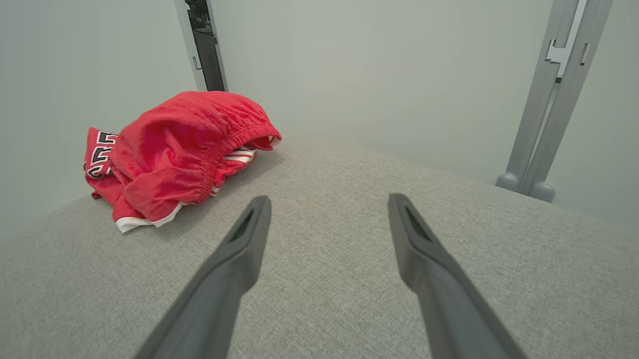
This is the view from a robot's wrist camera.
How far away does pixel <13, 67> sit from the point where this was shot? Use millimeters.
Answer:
572 mm
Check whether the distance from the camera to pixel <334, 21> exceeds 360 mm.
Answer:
Yes
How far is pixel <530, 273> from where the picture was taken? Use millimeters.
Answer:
228 mm
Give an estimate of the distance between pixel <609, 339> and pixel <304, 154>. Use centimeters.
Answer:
37.4 cm
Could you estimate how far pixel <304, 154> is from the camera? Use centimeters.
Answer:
45.4 cm
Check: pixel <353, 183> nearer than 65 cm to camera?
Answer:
Yes
